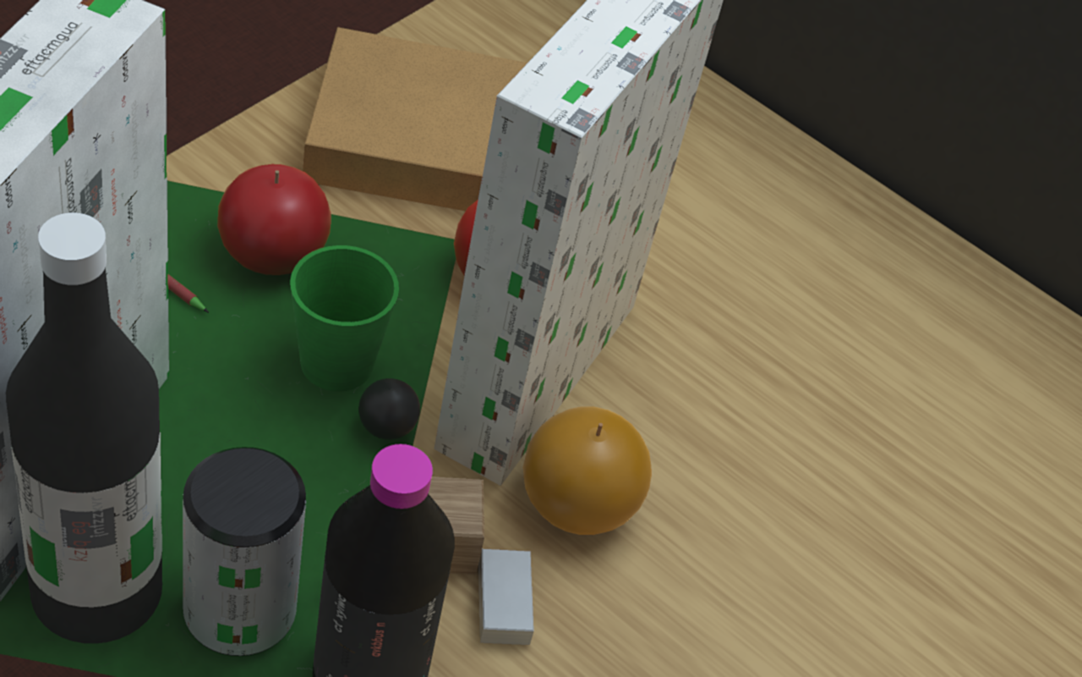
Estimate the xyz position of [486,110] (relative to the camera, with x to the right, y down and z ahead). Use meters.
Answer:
(-0.041, -0.170, 1.297)

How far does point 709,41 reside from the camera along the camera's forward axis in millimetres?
1055

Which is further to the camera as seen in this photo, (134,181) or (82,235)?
(134,181)

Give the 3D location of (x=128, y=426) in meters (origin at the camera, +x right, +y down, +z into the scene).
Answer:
(-0.207, 0.044, 0.873)

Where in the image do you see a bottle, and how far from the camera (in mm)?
(385, 574), 886 mm

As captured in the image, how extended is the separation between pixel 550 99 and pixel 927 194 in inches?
21.18

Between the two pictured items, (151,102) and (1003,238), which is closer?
(151,102)

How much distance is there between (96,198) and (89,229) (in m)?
0.119

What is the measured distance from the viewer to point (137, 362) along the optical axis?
87.7 cm

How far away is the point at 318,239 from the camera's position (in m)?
1.180

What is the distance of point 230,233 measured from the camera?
1.169 meters

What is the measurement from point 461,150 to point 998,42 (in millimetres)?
392

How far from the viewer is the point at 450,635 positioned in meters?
1.045

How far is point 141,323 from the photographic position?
105.5cm

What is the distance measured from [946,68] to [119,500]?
27.54 inches

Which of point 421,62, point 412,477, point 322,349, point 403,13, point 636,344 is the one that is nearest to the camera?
point 412,477

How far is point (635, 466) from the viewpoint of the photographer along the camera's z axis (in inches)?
42.04

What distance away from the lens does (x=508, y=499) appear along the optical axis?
1.117 metres
